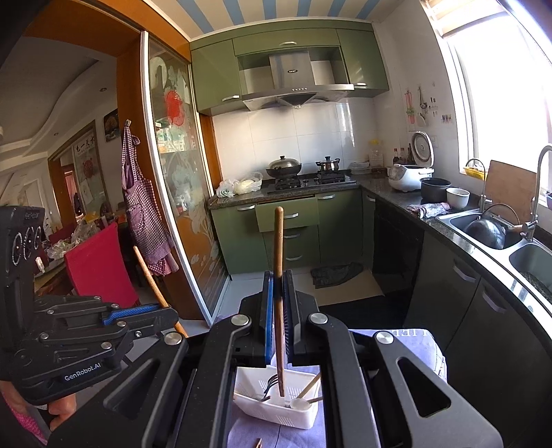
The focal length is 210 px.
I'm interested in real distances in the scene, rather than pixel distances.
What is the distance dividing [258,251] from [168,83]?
1.578 meters

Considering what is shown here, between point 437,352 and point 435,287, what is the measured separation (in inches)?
20.14

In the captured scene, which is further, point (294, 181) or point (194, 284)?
point (294, 181)

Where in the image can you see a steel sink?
(458, 221)

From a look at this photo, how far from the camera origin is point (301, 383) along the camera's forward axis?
0.241 metres

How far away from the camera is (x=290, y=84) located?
1.533 m

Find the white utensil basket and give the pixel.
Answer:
[276, 410]

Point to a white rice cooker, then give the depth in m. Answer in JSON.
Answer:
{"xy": [409, 176], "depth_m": 1.122}

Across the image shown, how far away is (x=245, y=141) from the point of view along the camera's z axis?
202.2 centimetres

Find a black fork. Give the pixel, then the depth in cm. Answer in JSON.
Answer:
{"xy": [271, 383], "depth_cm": 25.0}

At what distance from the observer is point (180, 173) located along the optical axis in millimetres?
1347

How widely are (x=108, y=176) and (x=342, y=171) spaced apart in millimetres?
2965

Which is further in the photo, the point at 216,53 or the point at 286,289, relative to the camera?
the point at 216,53

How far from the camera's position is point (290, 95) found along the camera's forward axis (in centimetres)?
153.2

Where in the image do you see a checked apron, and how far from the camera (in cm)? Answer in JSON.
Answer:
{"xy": [145, 221], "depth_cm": 109.9}

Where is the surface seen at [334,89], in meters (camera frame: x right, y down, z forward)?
(0.483, -1.109, 1.389)

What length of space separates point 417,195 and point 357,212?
1.959 ft

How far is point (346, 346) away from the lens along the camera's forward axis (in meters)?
0.066

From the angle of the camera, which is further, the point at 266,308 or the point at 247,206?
the point at 247,206

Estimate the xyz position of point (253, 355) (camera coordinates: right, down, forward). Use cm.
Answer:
(-0.8, 4.6, 6.7)

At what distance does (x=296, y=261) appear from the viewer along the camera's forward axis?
1.882 metres

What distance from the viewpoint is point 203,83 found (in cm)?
147.4

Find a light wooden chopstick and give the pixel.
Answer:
(148, 276)
